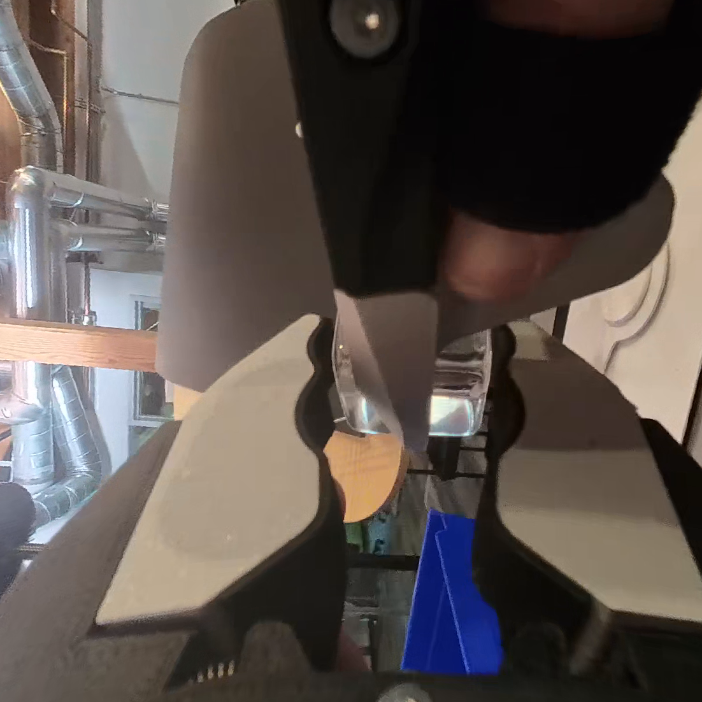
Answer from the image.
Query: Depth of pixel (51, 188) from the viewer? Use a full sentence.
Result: Pixel (51, 188) sits 115.7 inches from the camera.
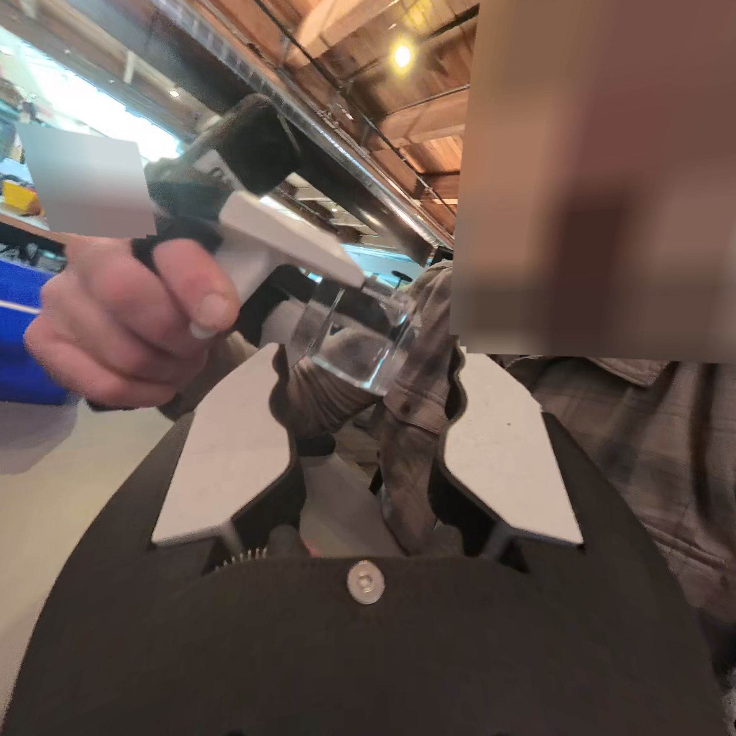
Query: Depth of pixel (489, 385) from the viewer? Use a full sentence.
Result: Pixel (489, 385) sits 3.9 inches from the camera.
